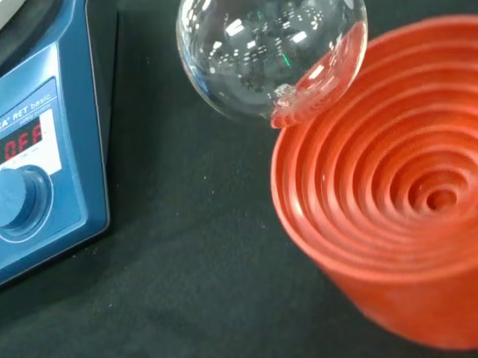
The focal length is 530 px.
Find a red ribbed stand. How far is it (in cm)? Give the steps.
Position in the image: (420, 227)
Endpoints: (402, 27), (402, 336)
Apparent size = 336 − 27 = 309 px
Real size ≈ 10.5 cm
Depth = focal length × real size / apparent size = 530 × 10.5 / 309 = 18.0 cm
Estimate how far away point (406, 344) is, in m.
0.17
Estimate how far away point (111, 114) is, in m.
0.36
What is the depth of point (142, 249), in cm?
26.4
